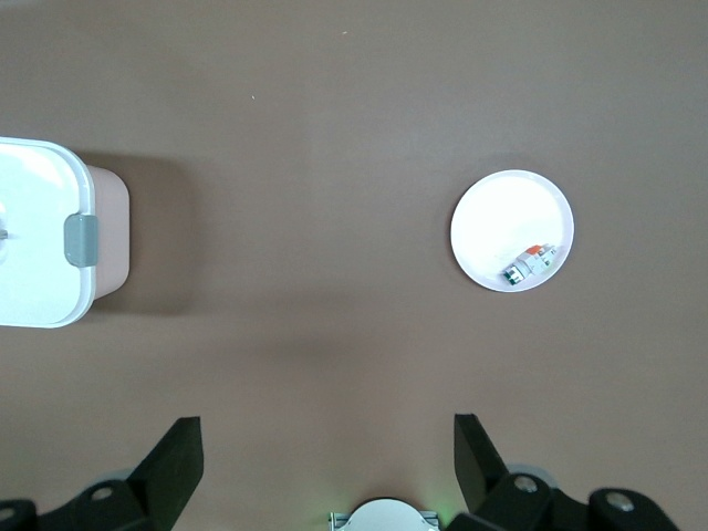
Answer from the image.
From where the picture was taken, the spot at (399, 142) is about 65 centimetres away.
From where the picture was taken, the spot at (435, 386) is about 70 centimetres away.
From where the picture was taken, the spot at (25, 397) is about 73 centimetres away.
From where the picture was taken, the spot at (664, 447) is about 70 centimetres away.
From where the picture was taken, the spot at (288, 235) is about 68 centimetres away.
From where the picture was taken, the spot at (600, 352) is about 68 centimetres away.
